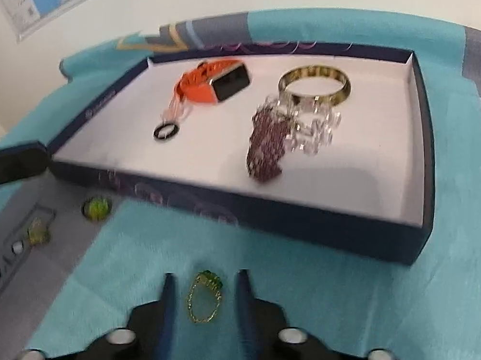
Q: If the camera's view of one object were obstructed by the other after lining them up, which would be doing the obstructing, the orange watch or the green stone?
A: the green stone
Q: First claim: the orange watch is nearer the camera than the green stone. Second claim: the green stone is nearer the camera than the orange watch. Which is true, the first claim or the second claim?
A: the second claim
